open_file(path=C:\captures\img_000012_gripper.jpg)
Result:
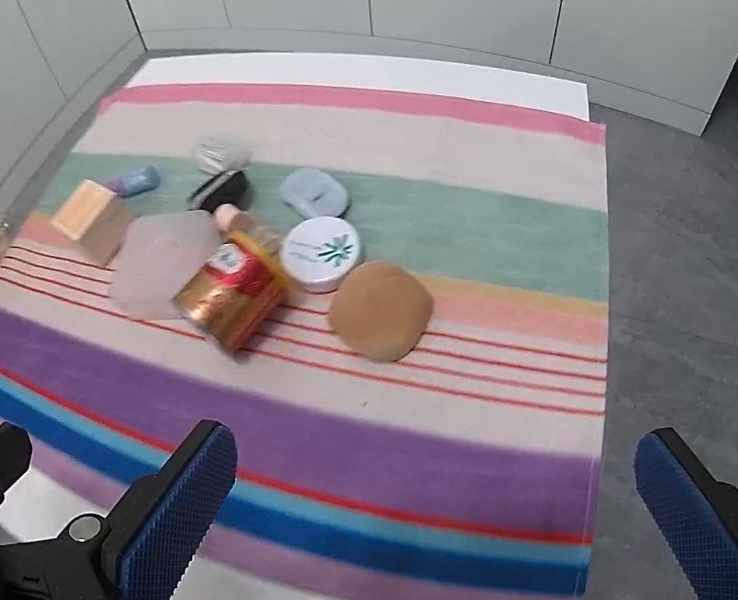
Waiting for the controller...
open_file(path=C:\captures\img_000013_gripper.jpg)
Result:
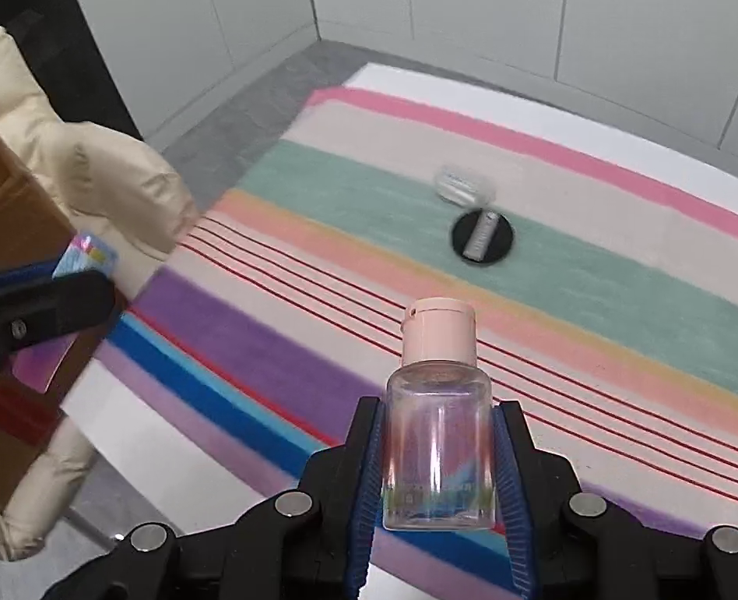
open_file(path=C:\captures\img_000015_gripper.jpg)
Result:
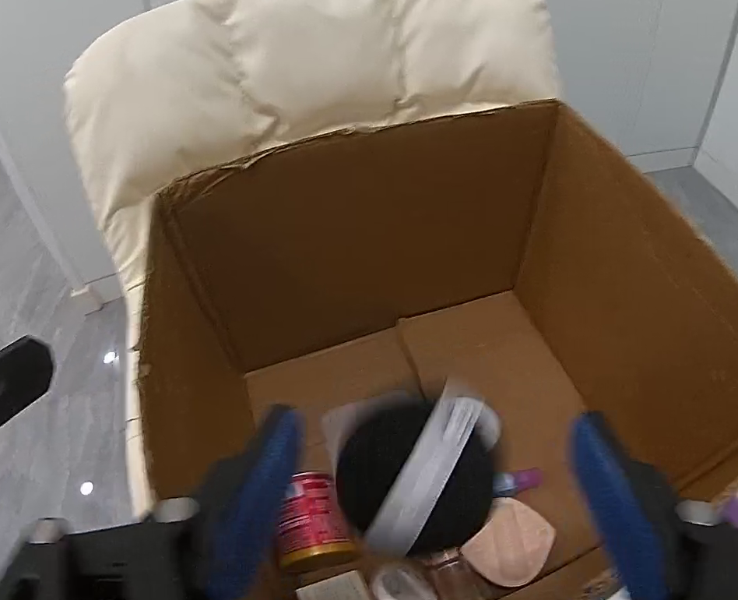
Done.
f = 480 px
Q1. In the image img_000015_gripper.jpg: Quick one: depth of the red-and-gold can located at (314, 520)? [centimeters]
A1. Approximately 29.3 centimeters.

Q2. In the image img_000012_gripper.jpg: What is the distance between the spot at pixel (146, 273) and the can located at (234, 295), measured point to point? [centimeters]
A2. It's about 9.6 centimeters.

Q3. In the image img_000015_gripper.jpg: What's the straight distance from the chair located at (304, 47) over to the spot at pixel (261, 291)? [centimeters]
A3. Best guess: 24.1 centimeters.

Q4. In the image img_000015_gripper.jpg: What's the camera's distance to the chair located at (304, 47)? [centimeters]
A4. 41.6 centimeters or so.

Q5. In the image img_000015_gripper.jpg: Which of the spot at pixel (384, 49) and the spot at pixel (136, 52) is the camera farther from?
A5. The spot at pixel (384, 49) is further.

